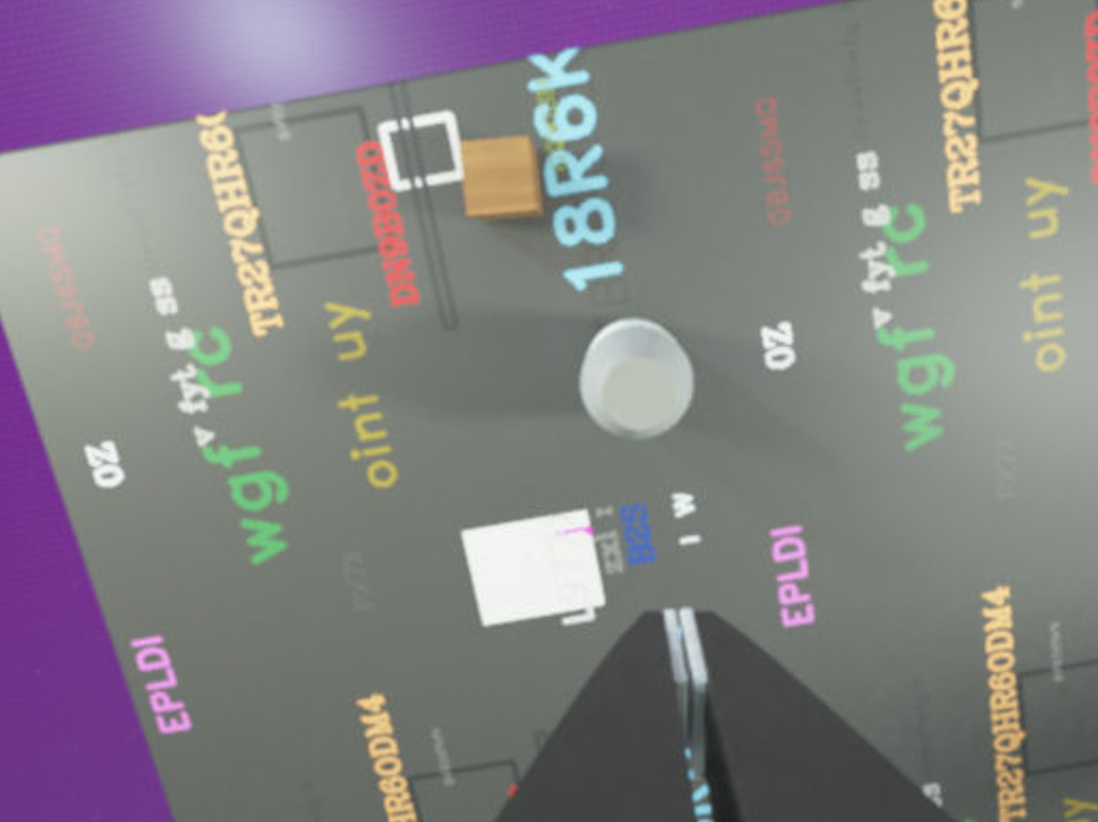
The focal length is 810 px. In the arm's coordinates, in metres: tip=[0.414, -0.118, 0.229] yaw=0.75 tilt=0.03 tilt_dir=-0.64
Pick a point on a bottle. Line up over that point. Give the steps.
Bottle: at (636, 379)
Where the gripper would land: (641, 430)
Gap right in the image ≈ -0.002 m
Gap up in the image ≈ 0.025 m
Image right, in the arm's axes = (cos(yaw), sin(yaw)) = (cos(0.75), sin(0.75)) = (0.732, 0.682)
Image up, in the arm's axes = (-sin(yaw), cos(yaw)) = (-0.682, 0.732)
Move = gap right × image right + gap up × image up = -0.002 × (0.732, 0.682) + 0.025 × (-0.682, 0.732) = (-0.019, 0.017) m
Goal = tip + move = (0.414, -0.118) + (-0.019, 0.017) = (0.395, -0.101) m
Length of the move = √((-0.019)² + 0.017²) = 0.025 m
Already lined up (within 0.02 m)? 0.025 ≥ 0.02, so no
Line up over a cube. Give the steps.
Cube: at (499, 178)
Where the gripper would land: (641, 430)
Gap right in the image ≈ -0.066 m
Gap up in the image ≈ 0.112 m
Image right, in the arm's axes = (cos(yaw), sin(yaw)) = (cos(0.75), sin(0.75)) = (0.732, 0.682)
Image up, in the arm's axes = (-sin(yaw), cos(yaw)) = (-0.682, 0.732)
Move = gap right × image right + gap up × image up = -0.066 × (0.732, 0.682) + 0.112 × (-0.682, 0.732) = (-0.125, 0.037) m
Goal = tip + move = (0.414, -0.118) + (-0.125, 0.037) = (0.289, -0.081) m
Length of the move = √((-0.125)² + 0.037²) = 0.130 m
Already lined up (within 0.02 m)? 0.130 ≥ 0.02, so no
